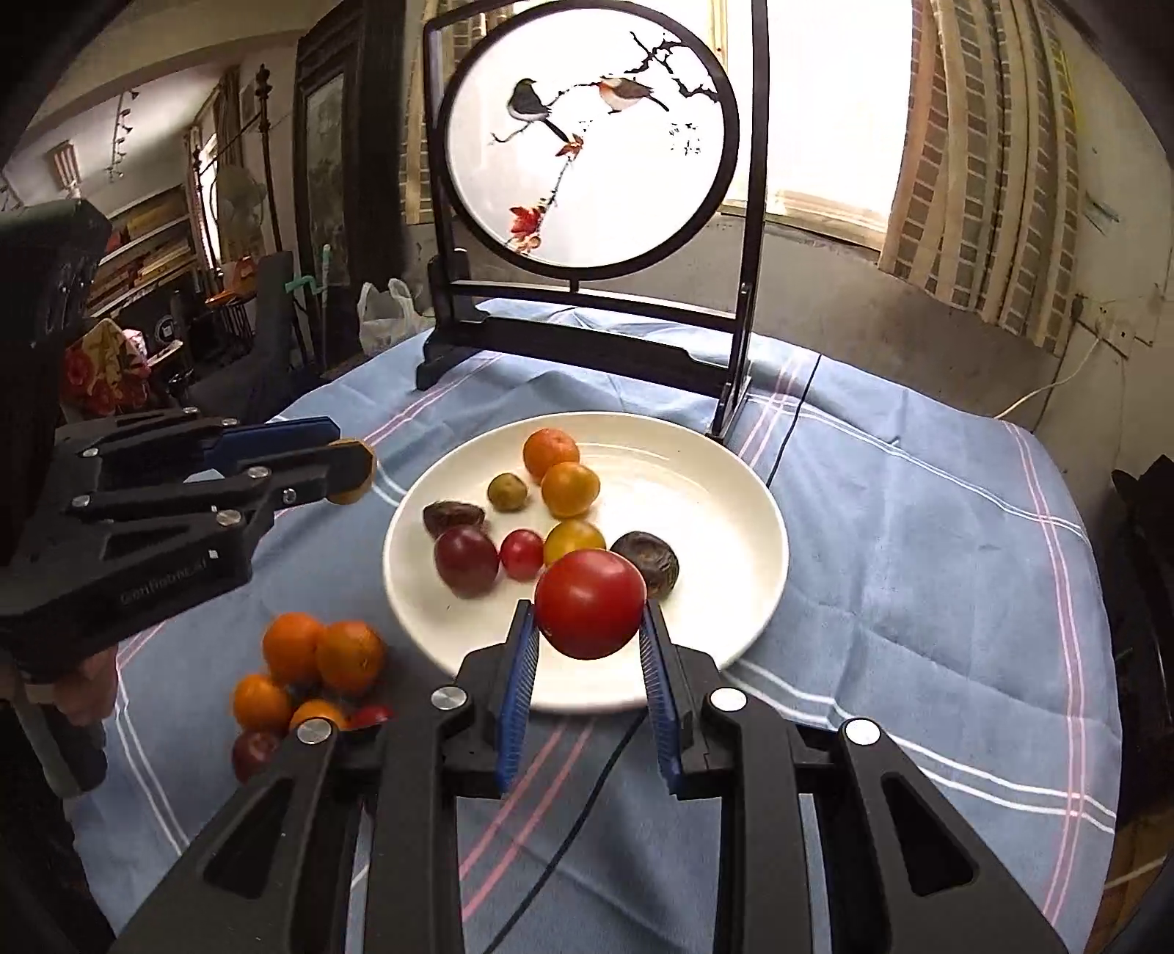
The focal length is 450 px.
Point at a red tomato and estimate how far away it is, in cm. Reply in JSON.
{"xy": [591, 613], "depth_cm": 11.1}
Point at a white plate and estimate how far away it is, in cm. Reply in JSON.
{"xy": [727, 500], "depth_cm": 31.3}
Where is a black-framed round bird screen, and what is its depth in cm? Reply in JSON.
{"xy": [588, 133], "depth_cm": 30.3}
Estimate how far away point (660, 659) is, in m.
0.092
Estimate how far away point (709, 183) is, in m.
0.300
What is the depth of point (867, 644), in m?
0.237
